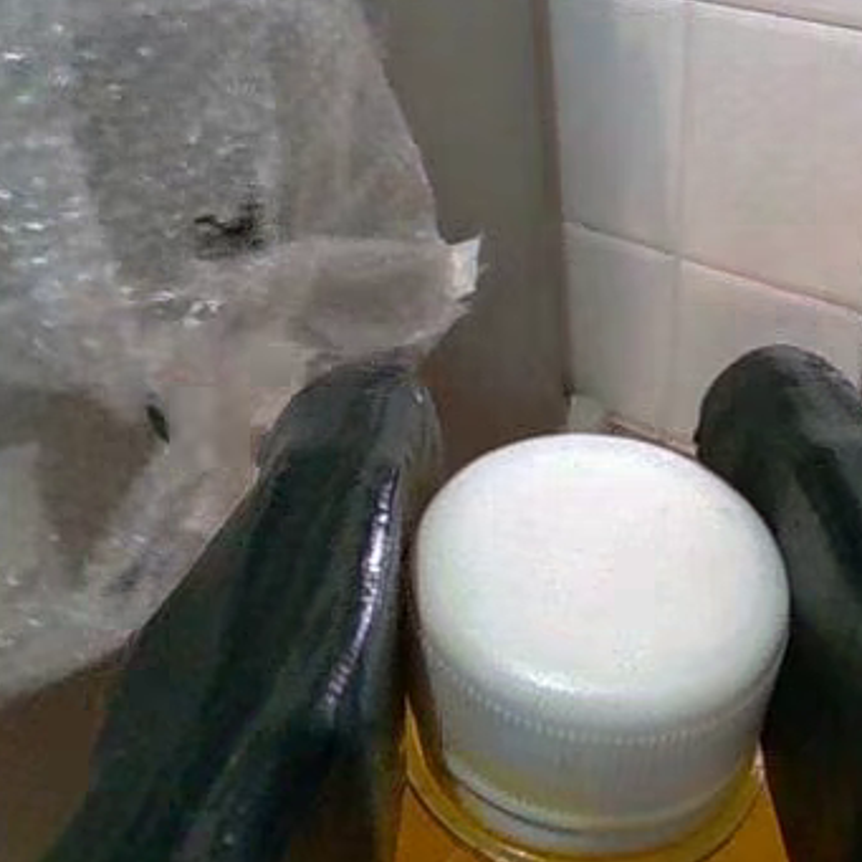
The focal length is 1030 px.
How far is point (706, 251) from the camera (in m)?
0.870
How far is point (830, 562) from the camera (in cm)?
6.8
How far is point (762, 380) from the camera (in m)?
0.087
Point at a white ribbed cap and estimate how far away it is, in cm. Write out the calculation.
Position in the image: (602, 610)
Edges: (601, 436), (601, 855)
Size in pixels = 855 - 436 = 419 px
Physical size ≈ 3.0 cm
Depth = focal length · physical size / size in pixels = 1030 · 3.0 / 419 = 7.4 cm
